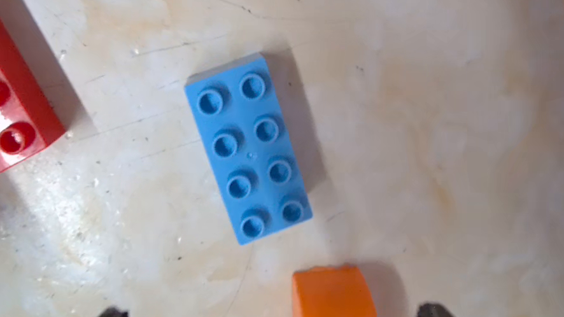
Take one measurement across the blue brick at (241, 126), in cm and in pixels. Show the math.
True size ~ 6.5 cm
Opposite edges: (222, 68), (277, 232)
Apparent size = sqrt((277 - 222)**2 + (232 - 68)**2) = 173 px
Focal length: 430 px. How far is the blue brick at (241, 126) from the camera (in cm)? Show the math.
Distance = focal length * true size / apparent size = 430 * 6.5 / 173 = 16.2 cm
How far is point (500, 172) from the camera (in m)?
0.201
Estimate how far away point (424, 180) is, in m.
0.197
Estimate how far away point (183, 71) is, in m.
0.176
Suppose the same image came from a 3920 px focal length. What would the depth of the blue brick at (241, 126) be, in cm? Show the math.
Distance = focal length * true size / apparent size = 3920 * 6.5 / 173 = 147.3 cm
